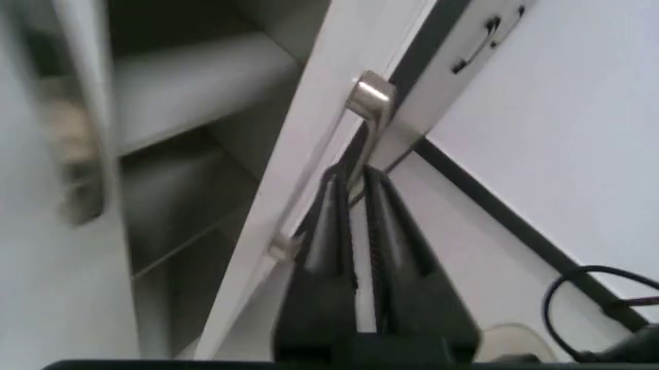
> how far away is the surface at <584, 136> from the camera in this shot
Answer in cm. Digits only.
87.8
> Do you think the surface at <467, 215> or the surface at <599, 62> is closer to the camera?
surface at <599, 62>
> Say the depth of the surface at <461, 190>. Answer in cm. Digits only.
116.9
